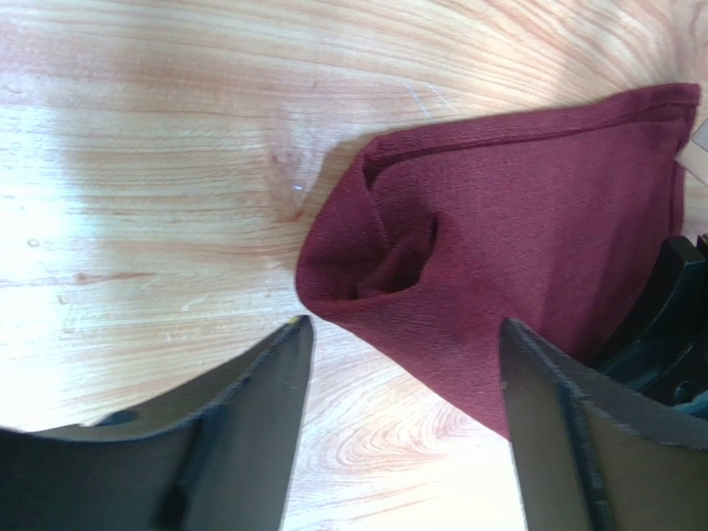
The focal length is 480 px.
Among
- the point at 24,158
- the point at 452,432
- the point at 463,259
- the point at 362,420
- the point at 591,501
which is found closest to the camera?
the point at 591,501

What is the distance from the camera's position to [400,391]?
21.4 cm

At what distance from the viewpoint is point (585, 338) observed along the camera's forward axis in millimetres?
245

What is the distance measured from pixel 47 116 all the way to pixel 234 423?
102mm

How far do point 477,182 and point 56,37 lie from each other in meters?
0.14

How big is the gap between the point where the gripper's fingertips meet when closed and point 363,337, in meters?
0.04

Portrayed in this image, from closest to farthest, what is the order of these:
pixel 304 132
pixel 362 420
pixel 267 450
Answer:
pixel 267 450, pixel 304 132, pixel 362 420

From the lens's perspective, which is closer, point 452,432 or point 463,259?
point 463,259

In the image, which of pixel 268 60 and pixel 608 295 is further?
pixel 608 295

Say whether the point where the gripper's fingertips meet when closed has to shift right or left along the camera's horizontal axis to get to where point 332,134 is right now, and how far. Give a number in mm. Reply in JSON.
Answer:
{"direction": "left", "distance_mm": 23}

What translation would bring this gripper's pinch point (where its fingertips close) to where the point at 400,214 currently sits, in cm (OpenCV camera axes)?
(0.2, -3.9, 3.2)

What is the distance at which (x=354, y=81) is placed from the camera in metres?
0.16

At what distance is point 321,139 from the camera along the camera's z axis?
0.538 ft

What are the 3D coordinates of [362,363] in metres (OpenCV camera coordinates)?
(0.004, 0.041, 0.201)

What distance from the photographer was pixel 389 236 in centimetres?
18.1

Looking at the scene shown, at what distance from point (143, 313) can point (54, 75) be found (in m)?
0.07

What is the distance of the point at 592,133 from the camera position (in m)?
0.20

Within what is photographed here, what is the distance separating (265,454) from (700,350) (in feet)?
0.57

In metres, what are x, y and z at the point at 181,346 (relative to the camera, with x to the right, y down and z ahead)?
(-0.058, 0.028, 0.170)

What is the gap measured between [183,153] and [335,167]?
0.05 meters

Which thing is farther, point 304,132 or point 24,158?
point 304,132

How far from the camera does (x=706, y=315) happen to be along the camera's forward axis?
0.19m

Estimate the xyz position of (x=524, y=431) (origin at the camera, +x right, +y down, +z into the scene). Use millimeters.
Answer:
(42, 41, 113)

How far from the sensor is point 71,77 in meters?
0.13

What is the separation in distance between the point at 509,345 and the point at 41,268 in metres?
0.14

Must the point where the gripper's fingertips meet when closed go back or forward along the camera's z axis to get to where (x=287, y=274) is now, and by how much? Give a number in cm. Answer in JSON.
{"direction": "forward", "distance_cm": 2.8}

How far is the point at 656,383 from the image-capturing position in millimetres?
196
